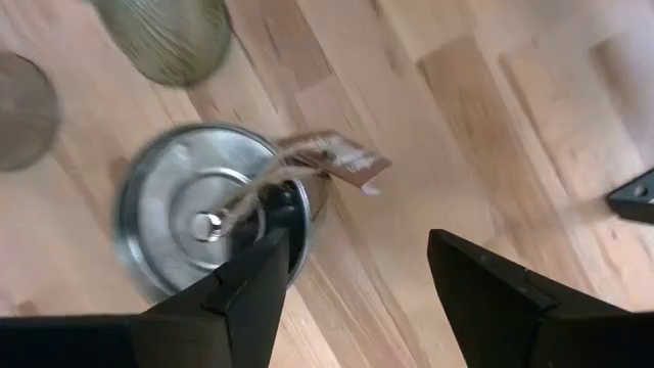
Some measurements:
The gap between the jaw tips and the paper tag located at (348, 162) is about 33 mm.
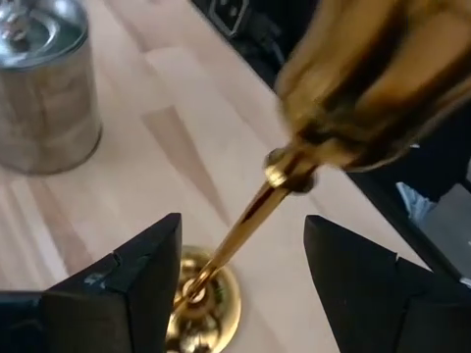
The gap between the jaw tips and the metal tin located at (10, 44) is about 150 mm.
